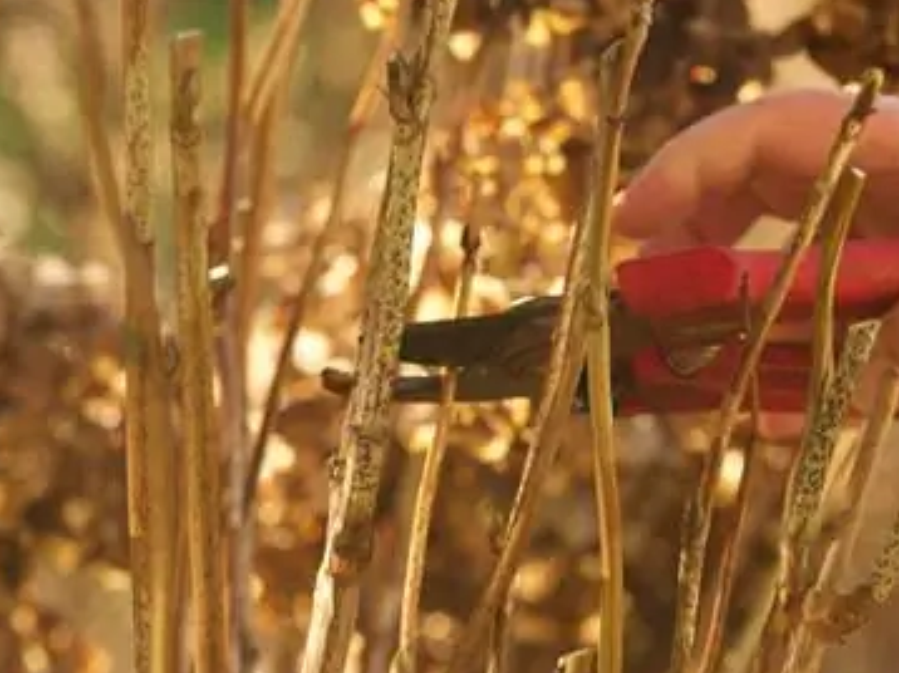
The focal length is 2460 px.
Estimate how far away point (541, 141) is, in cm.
101.5
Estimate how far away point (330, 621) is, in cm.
56.5
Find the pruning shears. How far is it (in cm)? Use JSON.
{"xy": [671, 330], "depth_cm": 68.0}
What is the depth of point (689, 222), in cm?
83.6
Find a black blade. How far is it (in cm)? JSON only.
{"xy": [433, 385], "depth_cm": 70.0}
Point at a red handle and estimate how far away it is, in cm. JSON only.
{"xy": [762, 267], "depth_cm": 69.2}
